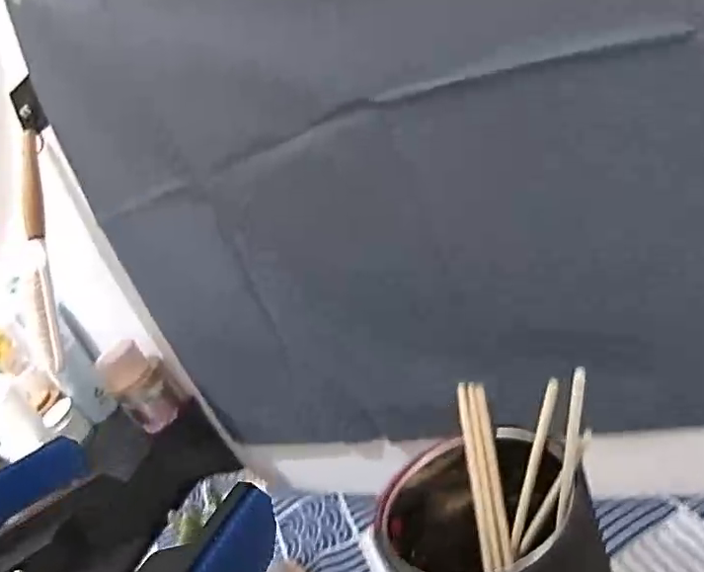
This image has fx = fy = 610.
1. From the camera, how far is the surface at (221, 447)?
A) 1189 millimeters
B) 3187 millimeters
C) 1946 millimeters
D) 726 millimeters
D
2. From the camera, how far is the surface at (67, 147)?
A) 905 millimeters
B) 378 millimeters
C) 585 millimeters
C
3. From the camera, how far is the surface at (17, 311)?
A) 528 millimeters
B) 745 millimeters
B
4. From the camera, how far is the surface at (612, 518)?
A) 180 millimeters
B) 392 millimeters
B
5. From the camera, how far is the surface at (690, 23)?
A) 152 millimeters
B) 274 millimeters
B
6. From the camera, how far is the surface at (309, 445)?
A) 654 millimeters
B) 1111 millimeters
A
